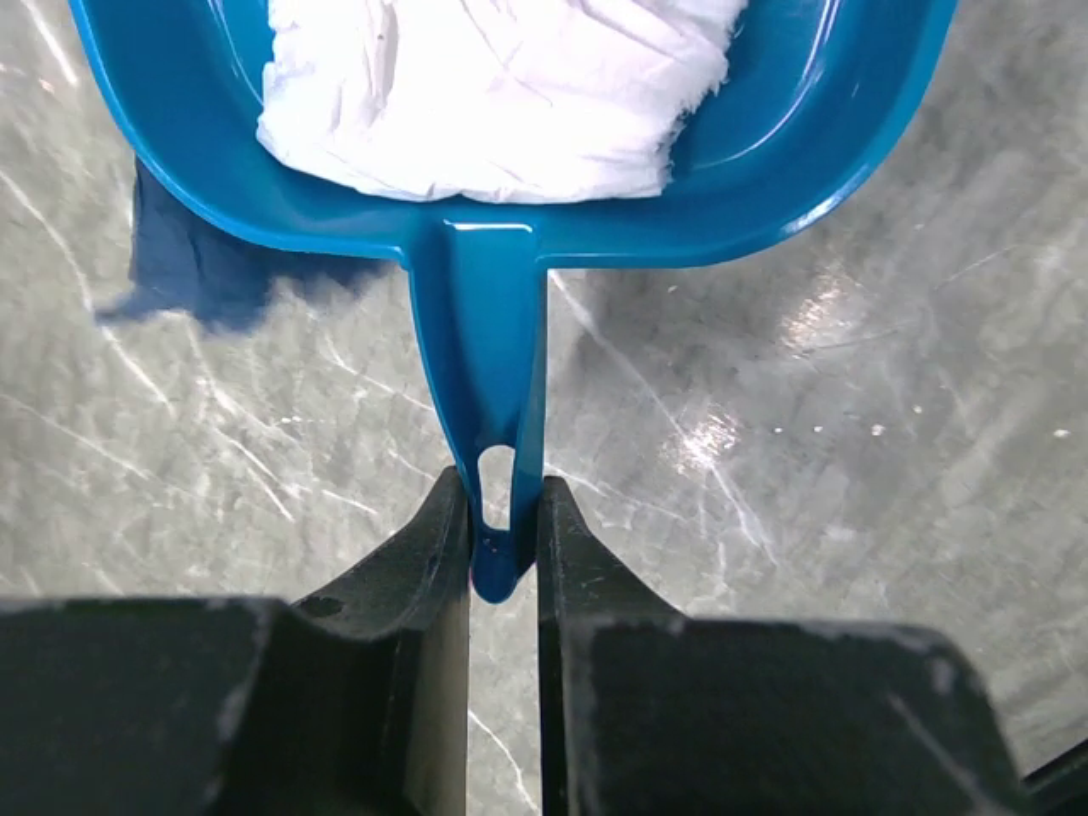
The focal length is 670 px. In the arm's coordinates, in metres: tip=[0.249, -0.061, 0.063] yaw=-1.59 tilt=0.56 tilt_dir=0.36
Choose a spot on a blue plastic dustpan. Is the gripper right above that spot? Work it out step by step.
Blue plastic dustpan: pixel (850, 102)
Where the gripper would land: (565, 408)
Gap right in the image ≈ 0.055 m
Gap up in the image ≈ 0.078 m
Image right, in the arm's axes = (cos(yaw), sin(yaw)) = (cos(-1.59), sin(-1.59)) = (-0.019, -1.000)
Image up, in the arm's axes = (-sin(yaw), cos(yaw)) = (1.000, -0.019)
Move = gap right * image right + gap up * image up = 0.055 * (-0.019, -1.000) + 0.078 * (1.000, -0.019) = (0.077, -0.056) m
New position = tip + move = (0.249, -0.061) + (0.077, -0.056) = (0.326, -0.117) m
Length of the move = sqrt(0.077^2 + (-0.056)^2) = 0.095 m
Lined up (within 0.02 m)? 0.095 >= 0.02, so no
